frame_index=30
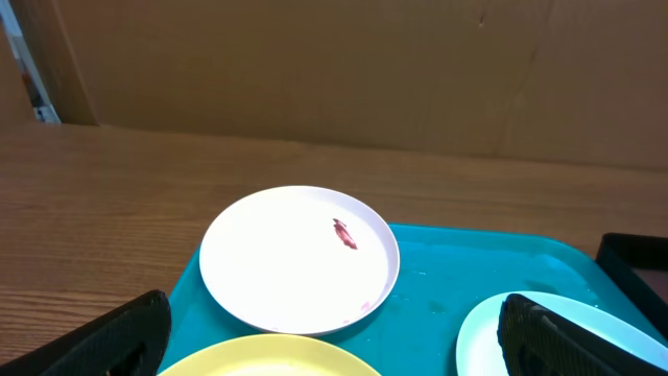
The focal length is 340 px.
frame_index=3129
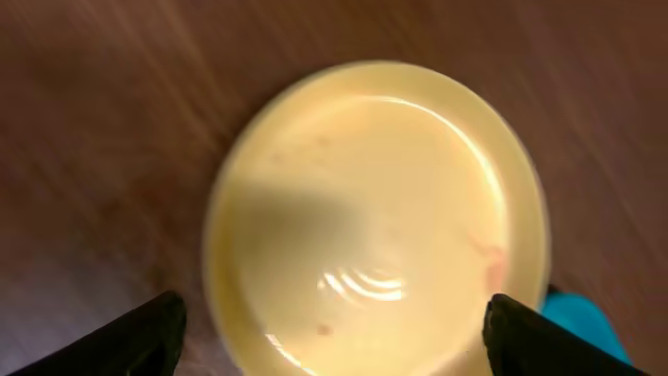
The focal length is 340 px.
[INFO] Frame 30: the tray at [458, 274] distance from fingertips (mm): 282
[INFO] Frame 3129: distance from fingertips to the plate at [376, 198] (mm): 108
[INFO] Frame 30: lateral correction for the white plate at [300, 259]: left
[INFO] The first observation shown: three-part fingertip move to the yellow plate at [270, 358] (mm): 45 to the left, 142 down and 91 forward
